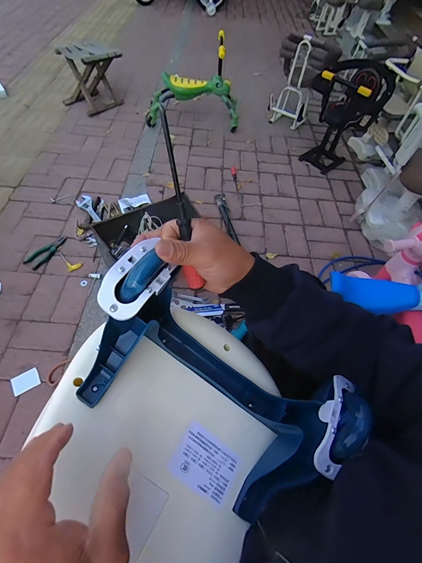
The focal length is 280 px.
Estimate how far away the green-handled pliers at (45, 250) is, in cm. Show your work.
Edge pixels: (24, 265), (65, 236)
Physical span parallel to the image plane ≈ 20.2 cm
Apparent span = √((65 − 24)² + (265 − 236)²) = 50 px
Depth = focal length × physical span / apparent span = 280 × 20.2 / 50 = 113.1 cm
